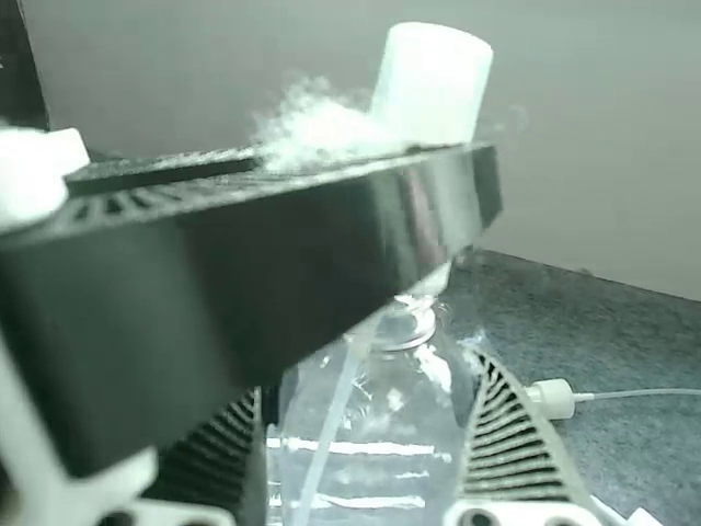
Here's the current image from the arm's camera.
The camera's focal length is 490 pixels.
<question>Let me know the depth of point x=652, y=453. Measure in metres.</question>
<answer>0.280 m.</answer>
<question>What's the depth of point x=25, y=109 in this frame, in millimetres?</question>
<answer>663 mm.</answer>
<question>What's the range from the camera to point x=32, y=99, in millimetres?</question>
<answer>667 mm.</answer>
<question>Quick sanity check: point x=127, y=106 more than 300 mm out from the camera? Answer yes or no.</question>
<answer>Yes.</answer>
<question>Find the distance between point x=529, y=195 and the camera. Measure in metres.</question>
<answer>0.449 m.</answer>
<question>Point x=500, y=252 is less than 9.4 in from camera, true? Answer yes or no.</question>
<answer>No.</answer>
